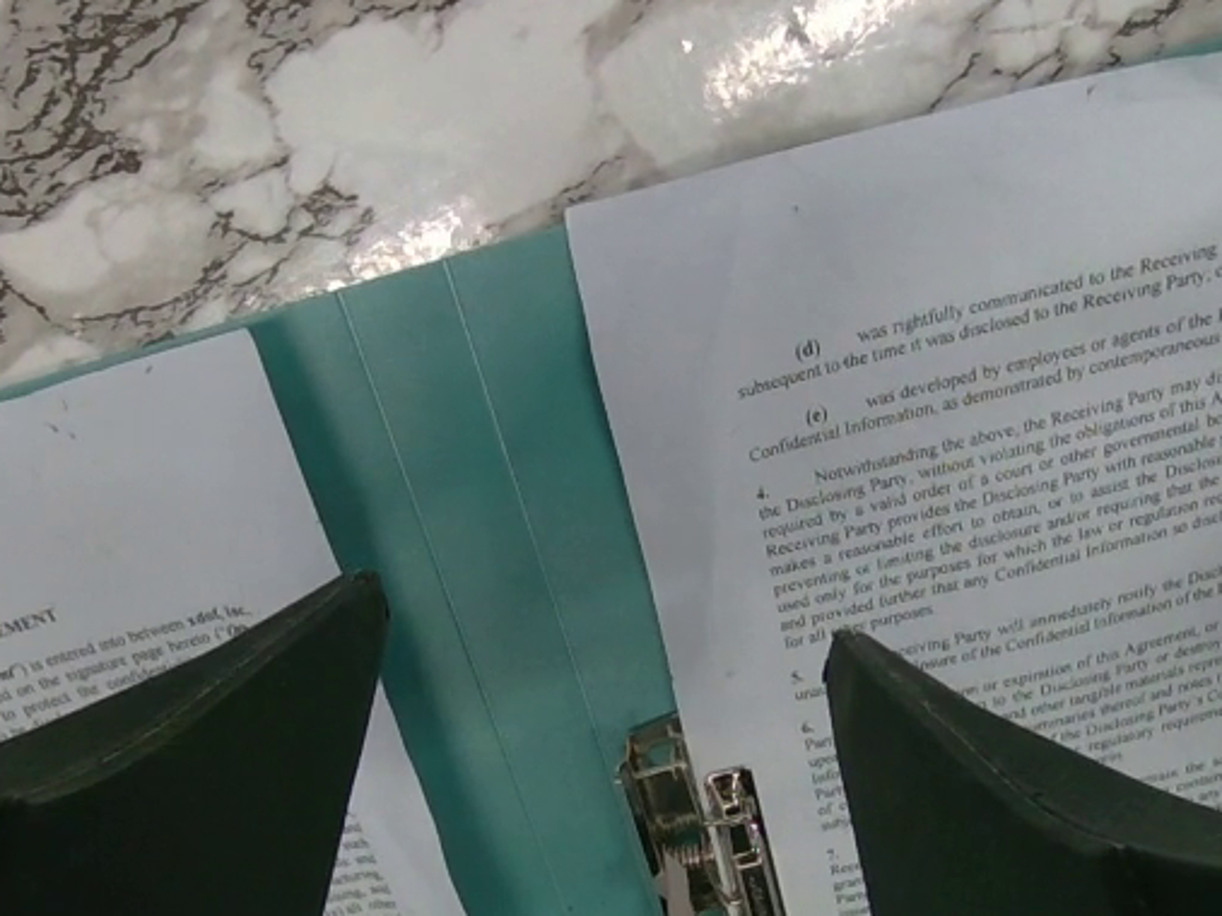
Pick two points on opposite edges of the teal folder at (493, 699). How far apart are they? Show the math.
Real span ≈ 5.9 cm
Endpoints: (402, 726), (661, 650)
Span in pixels = sqrt((661 - 402)^2 + (726 - 650)^2) = 270 px
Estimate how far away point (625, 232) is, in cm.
17.5
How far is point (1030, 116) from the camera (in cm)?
17.3
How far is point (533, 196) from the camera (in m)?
0.17
